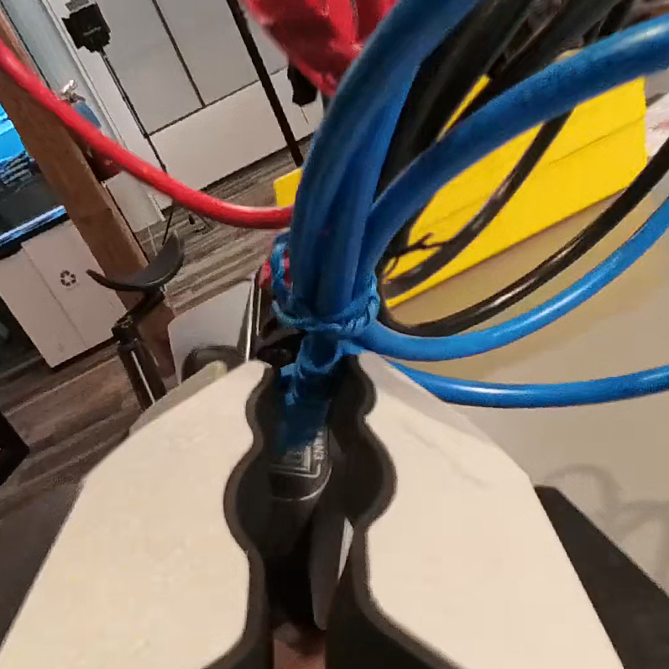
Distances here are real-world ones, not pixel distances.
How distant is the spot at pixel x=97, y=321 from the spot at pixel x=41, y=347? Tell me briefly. About 374 mm, straight-line.
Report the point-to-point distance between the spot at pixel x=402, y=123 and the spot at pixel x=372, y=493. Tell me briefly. ~58 mm
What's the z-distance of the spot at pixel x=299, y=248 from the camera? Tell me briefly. About 113 mm.
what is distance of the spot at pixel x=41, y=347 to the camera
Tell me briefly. Roughly 3993 mm.
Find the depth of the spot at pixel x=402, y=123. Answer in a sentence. It's roughly 112 mm from the lens.
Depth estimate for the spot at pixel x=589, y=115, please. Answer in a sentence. It's about 558 mm away.
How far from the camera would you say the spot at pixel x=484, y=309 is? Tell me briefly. Looks like 345 mm.
